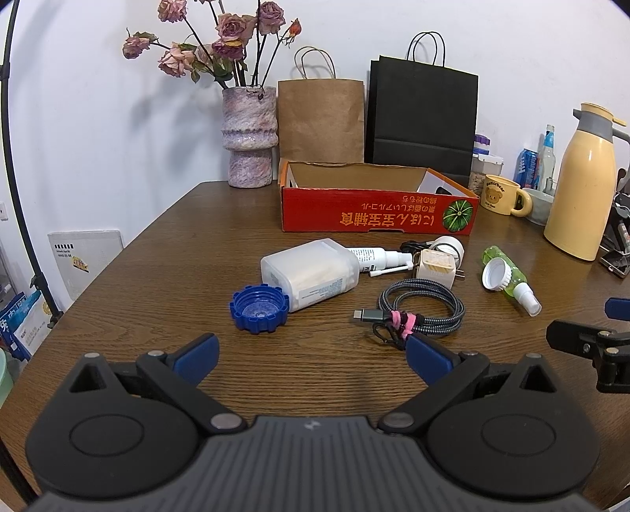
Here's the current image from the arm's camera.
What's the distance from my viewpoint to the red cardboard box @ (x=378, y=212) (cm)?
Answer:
about 43.4 cm
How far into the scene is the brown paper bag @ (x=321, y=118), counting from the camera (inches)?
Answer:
about 24.8 in
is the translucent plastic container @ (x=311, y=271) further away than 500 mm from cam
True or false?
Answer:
false
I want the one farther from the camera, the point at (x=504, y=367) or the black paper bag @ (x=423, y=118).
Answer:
the black paper bag @ (x=423, y=118)
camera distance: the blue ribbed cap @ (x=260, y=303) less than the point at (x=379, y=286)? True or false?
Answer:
true
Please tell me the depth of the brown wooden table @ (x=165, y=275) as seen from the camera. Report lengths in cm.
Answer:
about 33.1 cm
